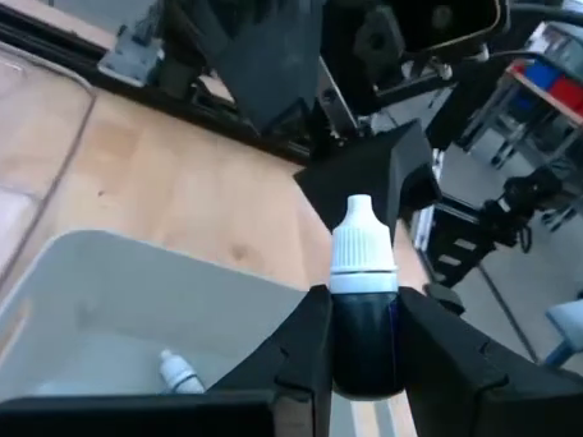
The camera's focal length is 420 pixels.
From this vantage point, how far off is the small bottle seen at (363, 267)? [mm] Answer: About 97mm.
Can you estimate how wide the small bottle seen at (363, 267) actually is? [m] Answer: Around 0.015m, I'd say.
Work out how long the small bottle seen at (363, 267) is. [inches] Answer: 2.0in end to end.
